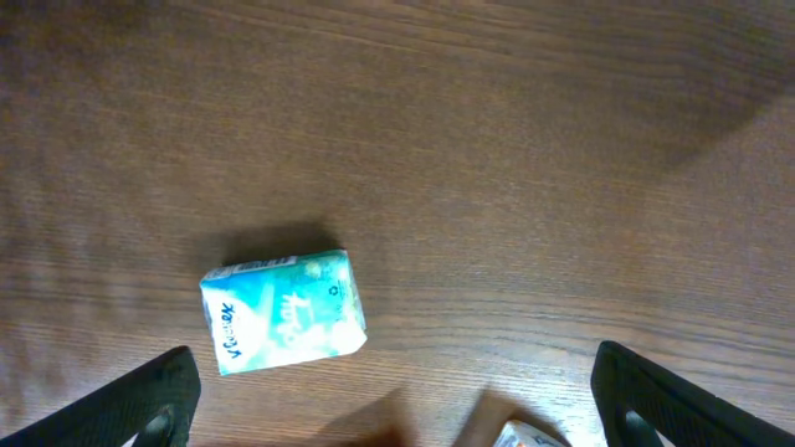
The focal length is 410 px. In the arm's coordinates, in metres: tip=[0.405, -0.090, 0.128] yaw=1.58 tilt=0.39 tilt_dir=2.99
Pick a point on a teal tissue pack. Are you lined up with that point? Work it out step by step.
Teal tissue pack: pixel (283, 311)
Spot straight below the gripper: (381, 265)
Error right in the image ~ -0.049 m
Error up in the image ~ -0.018 m
Image right, in the arm's axes = (cos(yaw), sin(yaw)) = (cos(1.58), sin(1.58)) = (-0.009, 1.000)
Image up, in the arm's axes = (-sin(yaw), cos(yaw)) = (-1.000, -0.009)
Move = error right * image right + error up * image up = -0.049 * (-0.009, 1.000) + (-0.018) * (-1.000, -0.009) = (0.018, -0.049) m
Goal = tip + move = (0.405, -0.090) + (0.018, -0.049) = (0.423, -0.139) m
Distance to move = sqrt(0.018**2 + (-0.049)**2) = 0.052 m
Lined up (within 0.02 m)? 0.052 >= 0.02, so no
